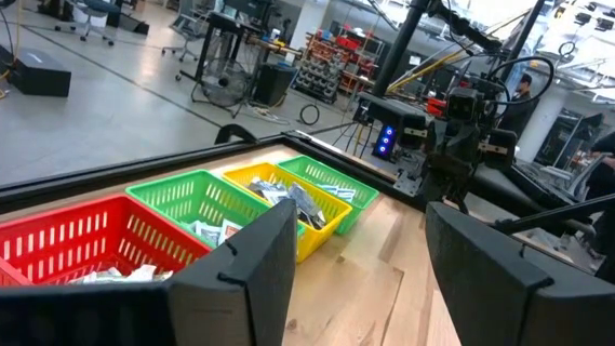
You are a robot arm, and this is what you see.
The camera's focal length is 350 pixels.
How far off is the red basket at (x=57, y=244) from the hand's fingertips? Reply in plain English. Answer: The separation between the fingertips and the red basket at (x=57, y=244) measures 28.7 centimeters.
